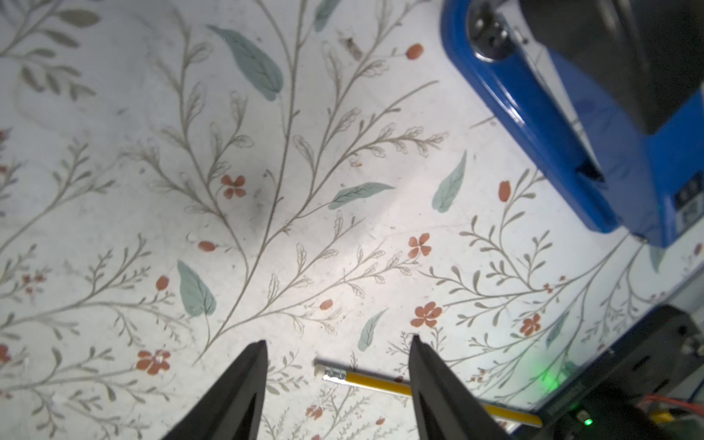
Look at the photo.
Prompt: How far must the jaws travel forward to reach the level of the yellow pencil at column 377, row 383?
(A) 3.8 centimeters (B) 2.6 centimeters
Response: (A) 3.8 centimeters

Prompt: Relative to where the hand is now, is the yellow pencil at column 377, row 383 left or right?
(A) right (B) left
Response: (A) right

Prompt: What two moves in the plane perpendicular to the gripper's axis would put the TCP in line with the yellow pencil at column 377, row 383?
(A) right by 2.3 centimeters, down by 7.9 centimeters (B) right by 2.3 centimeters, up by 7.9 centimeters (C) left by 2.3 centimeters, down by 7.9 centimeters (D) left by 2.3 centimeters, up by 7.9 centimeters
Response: (A) right by 2.3 centimeters, down by 7.9 centimeters

